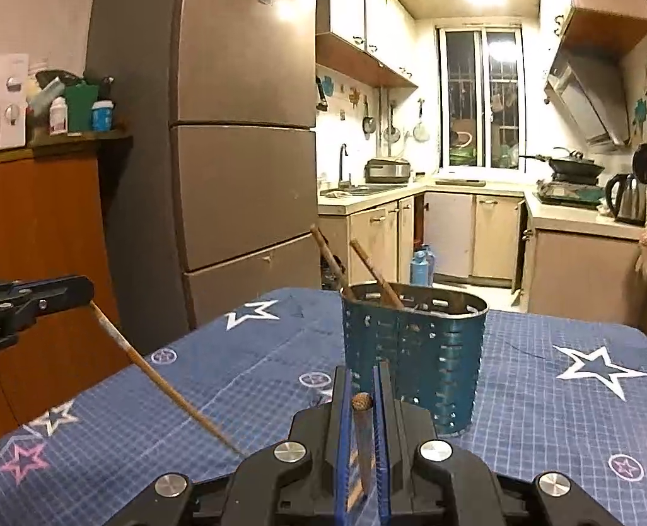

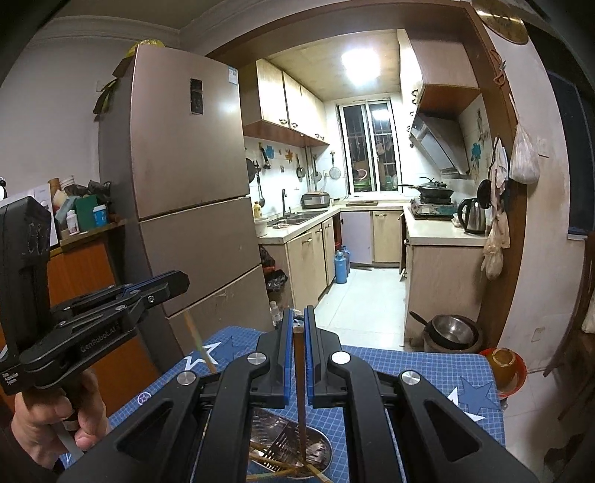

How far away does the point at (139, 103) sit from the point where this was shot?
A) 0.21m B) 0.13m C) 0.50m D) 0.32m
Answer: C) 0.50m
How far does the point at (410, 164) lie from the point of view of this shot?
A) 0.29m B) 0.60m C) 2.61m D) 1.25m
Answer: C) 2.61m
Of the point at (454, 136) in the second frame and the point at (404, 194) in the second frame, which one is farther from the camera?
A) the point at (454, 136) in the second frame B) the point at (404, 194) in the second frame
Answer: B) the point at (404, 194) in the second frame
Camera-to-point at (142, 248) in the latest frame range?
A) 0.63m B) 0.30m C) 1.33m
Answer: A) 0.63m
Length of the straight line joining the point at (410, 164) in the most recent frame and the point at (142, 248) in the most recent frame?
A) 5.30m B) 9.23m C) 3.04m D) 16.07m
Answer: C) 3.04m
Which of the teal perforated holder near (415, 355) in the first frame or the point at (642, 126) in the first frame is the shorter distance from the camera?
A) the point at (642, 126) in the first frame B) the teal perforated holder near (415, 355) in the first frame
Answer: B) the teal perforated holder near (415, 355) in the first frame
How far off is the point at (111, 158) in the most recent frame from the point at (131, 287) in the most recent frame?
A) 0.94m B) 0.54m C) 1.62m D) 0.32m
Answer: A) 0.94m
